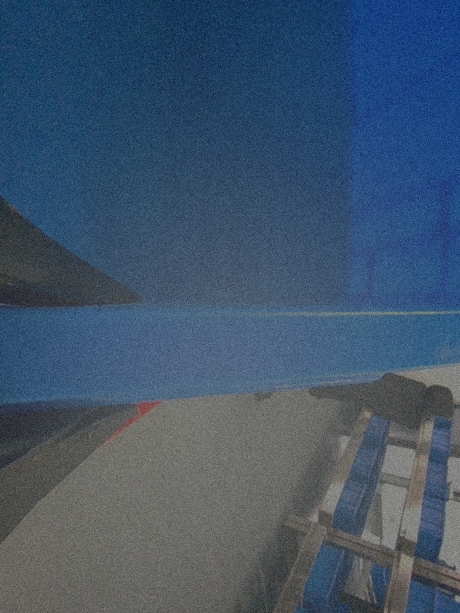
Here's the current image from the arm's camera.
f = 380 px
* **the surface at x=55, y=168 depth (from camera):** 20.8 centimetres
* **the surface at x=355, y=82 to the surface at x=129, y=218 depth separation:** 5.5 centimetres
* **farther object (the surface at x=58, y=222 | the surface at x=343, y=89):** the surface at x=343, y=89
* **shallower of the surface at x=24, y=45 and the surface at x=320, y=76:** the surface at x=24, y=45
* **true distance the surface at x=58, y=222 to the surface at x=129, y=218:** 3.9 centimetres
